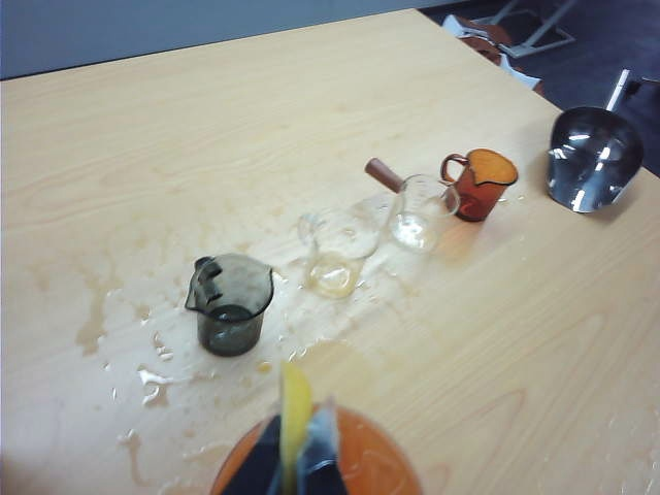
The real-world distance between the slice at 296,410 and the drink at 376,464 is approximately 64 millimetres.
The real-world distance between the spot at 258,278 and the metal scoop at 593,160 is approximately 507 millimetres.
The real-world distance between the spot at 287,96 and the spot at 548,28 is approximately 2767 millimetres.
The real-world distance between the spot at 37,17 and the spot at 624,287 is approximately 1737 millimetres.
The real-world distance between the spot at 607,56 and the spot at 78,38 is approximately 2960 millimetres.
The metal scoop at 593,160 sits 631 millimetres from the camera.
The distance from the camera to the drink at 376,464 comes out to 148 millimetres.
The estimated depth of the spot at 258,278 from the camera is 360 millimetres.
